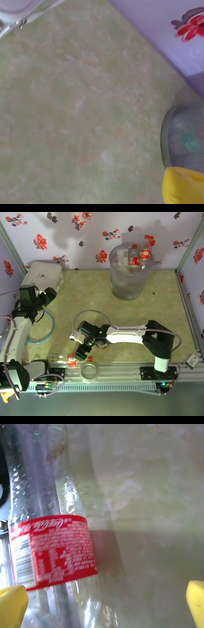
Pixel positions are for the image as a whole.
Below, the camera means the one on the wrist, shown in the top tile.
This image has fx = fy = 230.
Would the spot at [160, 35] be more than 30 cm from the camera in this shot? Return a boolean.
true
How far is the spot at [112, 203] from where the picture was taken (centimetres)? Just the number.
39.6
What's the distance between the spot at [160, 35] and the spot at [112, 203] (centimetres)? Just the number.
38.9
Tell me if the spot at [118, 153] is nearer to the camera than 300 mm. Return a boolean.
false
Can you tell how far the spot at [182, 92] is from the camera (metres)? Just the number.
0.637
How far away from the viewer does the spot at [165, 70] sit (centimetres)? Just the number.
59.6
